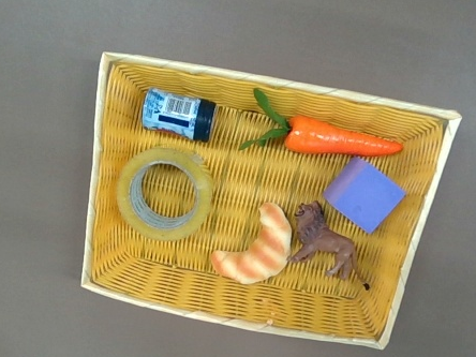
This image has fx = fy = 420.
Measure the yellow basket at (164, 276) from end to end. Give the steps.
Actual size ≈ 37.7 cm
Opposite edges: (93, 174), (420, 232)
Size in pixels = √((420 − 93)² + (232 − 174)²) = 332 px
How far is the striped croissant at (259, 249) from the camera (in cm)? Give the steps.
Actual size ≈ 10.1 cm
Opposite edges: (230, 278), (288, 221)
Size in pixels = √((288 − 230)² + (278 − 221)²) = 81 px
Depth = focal length × actual size ÷ size in pixels = 420 × 10.1 ÷ 81 = 52.4 cm
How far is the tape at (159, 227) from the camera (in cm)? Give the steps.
Actual size ≈ 10.9 cm
Opposite edges: (117, 188), (210, 199)
Size in pixels = √((210 − 117)² + (199 − 188)²) = 94 px
Depth = focal length × actual size ÷ size in pixels = 420 × 10.9 ÷ 94 = 48.7 cm
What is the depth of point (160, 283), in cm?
53.7
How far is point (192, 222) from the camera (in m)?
0.49
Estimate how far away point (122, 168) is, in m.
0.48
